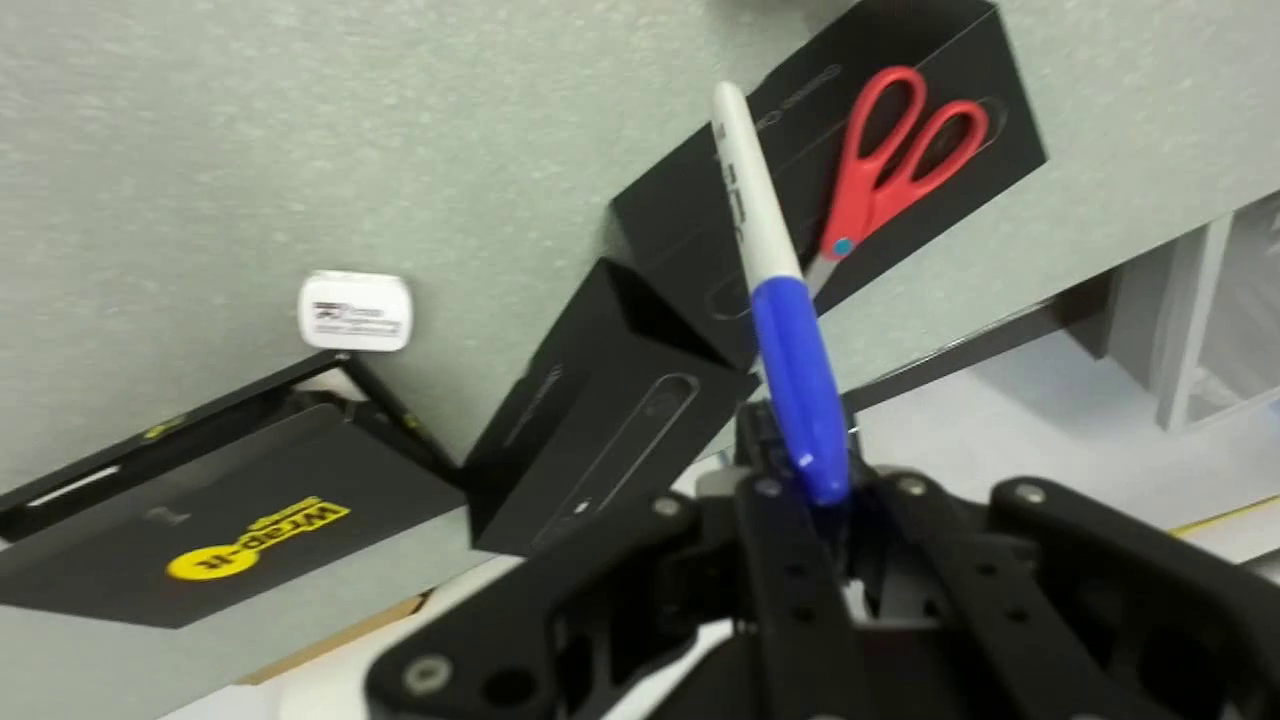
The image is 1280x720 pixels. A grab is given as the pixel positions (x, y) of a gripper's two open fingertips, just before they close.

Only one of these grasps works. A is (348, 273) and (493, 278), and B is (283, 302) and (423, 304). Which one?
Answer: B

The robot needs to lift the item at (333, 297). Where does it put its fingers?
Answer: [[287, 312], [421, 303]]

